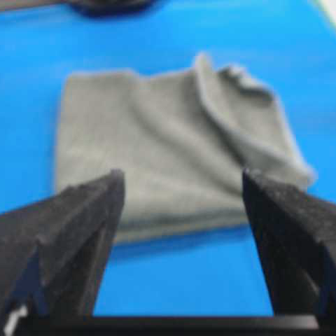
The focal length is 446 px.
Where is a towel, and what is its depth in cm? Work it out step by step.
Location: (170, 140)
Opposite edges: (55, 165), (289, 129)
Span in pixels = √((289 − 55)² + (165 − 129)²) = 237 px
Real span ≈ 24.2 cm
Distance = focal length × real span ÷ span in pixels = 446 × 24.2 ÷ 237 = 45.5 cm
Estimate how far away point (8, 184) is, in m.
0.436
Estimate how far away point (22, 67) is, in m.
0.607
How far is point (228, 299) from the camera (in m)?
0.342
